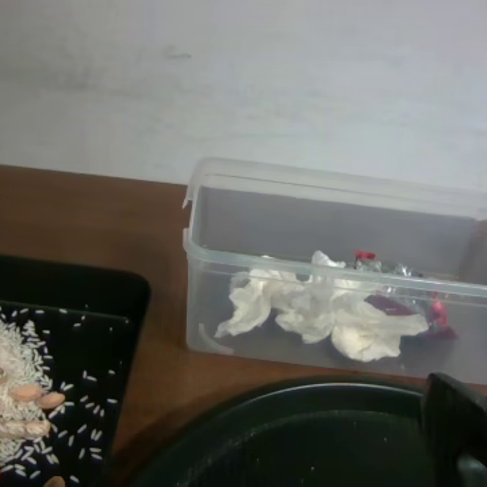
<question>Lateral offset, tool tip to the shallow black tray seen at [103, 296] (cm)?</question>
<answer>Left 8.6 cm.</answer>
<question>How far should I advance the hand so its fingertips are level with the shallow black tray seen at [103, 296] (cm)?</question>
<answer>Roughly 22.9 cm.</answer>
